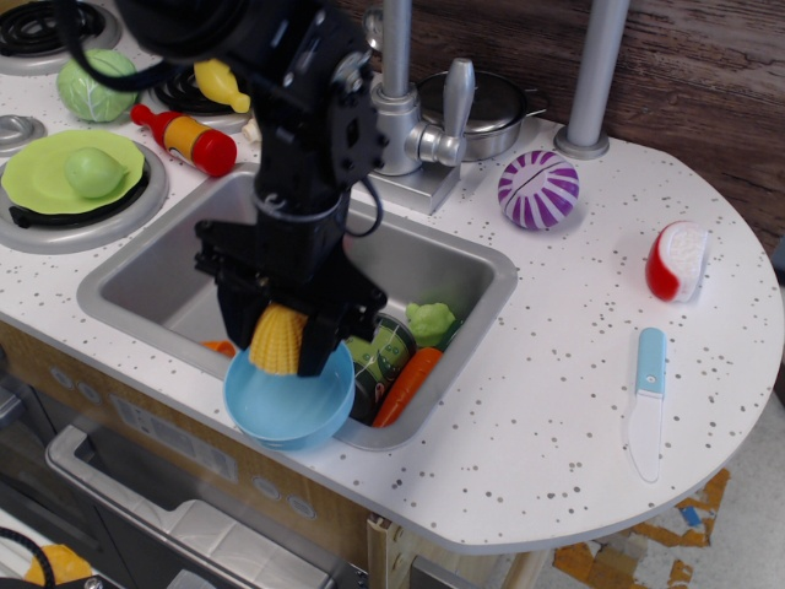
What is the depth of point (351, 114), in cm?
28.3
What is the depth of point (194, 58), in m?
0.20
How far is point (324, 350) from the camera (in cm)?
37.2
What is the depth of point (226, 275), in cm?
36.6
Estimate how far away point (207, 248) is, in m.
0.37
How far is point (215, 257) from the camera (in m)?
0.38
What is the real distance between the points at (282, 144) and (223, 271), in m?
0.09
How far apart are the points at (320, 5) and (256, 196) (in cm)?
10.2
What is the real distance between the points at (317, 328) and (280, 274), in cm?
3.3
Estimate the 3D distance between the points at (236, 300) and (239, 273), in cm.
1.4
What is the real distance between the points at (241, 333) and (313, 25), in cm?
19.9
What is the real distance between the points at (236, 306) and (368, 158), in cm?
11.0
